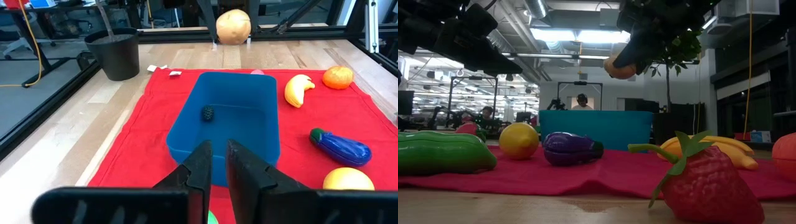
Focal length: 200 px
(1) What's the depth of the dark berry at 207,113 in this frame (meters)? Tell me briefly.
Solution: Around 0.344 metres.
